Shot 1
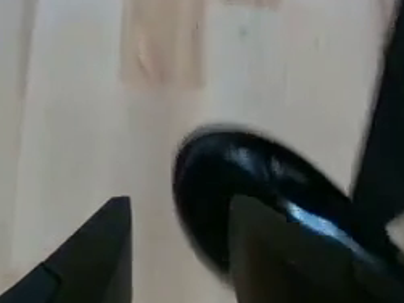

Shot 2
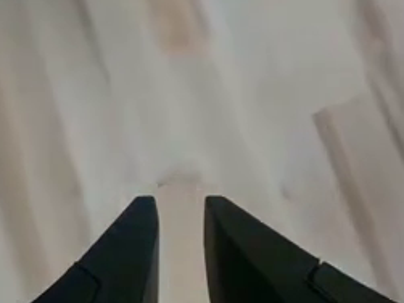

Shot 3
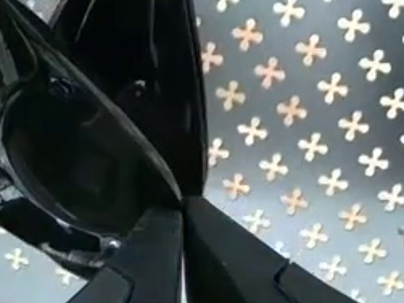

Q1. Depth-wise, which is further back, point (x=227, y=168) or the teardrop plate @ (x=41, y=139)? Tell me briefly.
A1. Of point (x=227, y=168) and the teardrop plate @ (x=41, y=139), the more distant from the viewpoint is point (x=227, y=168).

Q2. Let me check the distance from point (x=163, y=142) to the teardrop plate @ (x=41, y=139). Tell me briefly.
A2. The vector from point (x=163, y=142) to the teardrop plate @ (x=41, y=139) has a length of 2.9 centimeters.

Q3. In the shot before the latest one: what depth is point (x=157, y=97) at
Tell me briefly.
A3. In camera coordinates, point (x=157, y=97) has a depth of 39.4 centimeters.

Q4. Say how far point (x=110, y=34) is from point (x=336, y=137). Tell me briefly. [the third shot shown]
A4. Straight-line distance, point (x=110, y=34) to point (x=336, y=137): 6.4 centimeters.

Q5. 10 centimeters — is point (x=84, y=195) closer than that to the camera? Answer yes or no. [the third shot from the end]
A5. No

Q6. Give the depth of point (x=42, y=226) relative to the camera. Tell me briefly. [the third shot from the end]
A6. From the lens, point (x=42, y=226) is about 23.2 centimeters away.

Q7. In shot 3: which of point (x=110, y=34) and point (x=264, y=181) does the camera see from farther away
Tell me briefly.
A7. Comparing point (x=264, y=181) and point (x=110, y=34), the more distant object is point (x=264, y=181).

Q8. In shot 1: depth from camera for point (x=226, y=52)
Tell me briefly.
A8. The estimated depth of point (x=226, y=52) from the camera is 27.1 centimeters.

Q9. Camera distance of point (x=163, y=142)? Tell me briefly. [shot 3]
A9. Point (x=163, y=142) lies at roughly 12.4 centimeters from the camera.

